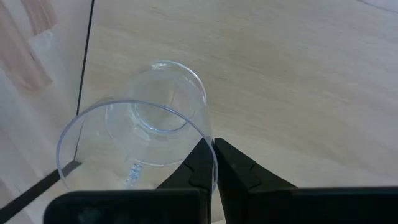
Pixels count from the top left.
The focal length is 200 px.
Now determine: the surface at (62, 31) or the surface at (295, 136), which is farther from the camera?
surface at (62, 31)
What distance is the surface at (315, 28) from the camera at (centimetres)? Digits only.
15.5
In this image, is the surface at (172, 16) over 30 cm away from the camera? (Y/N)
N
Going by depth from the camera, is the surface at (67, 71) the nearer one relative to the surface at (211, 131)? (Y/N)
N
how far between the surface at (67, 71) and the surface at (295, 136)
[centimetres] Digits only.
23.9
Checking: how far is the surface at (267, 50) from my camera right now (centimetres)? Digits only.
16.0
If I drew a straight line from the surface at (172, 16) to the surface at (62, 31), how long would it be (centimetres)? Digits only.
12.9
